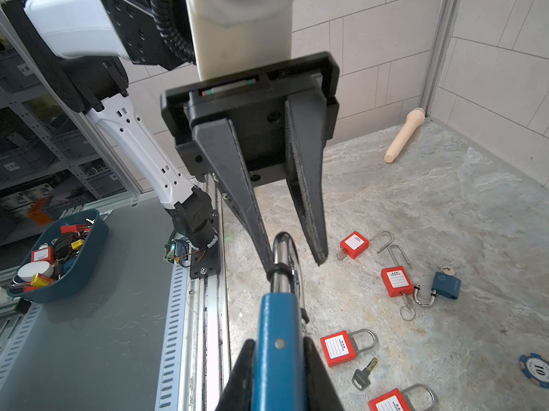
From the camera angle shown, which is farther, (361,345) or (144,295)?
(144,295)

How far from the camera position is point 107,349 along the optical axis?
44.5 cm

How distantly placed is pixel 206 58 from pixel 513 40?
75.1 cm

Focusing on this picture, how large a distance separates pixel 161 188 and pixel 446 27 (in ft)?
2.72

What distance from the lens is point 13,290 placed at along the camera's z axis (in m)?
0.51

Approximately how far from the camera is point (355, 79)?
0.74 meters

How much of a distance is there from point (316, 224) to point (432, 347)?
1.263ft

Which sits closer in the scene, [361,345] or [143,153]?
[361,345]

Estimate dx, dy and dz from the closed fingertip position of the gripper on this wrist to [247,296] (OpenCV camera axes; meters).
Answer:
(-0.055, 0.121, 0.380)

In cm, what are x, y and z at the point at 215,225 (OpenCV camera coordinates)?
(-15.8, 5.4, 61.8)

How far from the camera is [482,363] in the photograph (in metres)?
0.33

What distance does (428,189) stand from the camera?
573 mm

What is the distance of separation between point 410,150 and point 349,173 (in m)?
0.19

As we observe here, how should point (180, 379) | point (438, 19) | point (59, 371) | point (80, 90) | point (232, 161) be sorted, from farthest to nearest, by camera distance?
point (438, 19)
point (59, 371)
point (180, 379)
point (80, 90)
point (232, 161)

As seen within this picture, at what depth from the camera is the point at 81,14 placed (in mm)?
217

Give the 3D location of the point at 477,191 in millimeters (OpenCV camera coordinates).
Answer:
(467, -28, 541)

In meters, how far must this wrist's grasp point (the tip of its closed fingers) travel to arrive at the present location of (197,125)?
0.10

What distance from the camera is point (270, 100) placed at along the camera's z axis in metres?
0.12

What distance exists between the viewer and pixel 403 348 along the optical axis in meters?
0.36

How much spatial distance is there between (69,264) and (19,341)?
0.18 meters

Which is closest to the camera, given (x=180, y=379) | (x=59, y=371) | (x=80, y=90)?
(x=80, y=90)

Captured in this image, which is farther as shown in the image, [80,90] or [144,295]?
[144,295]

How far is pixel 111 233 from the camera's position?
0.69 meters

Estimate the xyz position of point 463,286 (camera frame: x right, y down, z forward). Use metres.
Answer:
(0.334, 0.135, 0.404)

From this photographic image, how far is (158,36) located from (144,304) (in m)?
0.50

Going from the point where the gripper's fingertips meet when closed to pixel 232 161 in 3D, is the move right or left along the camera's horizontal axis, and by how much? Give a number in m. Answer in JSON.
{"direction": "left", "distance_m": 0.019}

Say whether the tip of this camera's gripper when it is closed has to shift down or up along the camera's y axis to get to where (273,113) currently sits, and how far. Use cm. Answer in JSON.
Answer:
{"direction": "up", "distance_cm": 10.5}
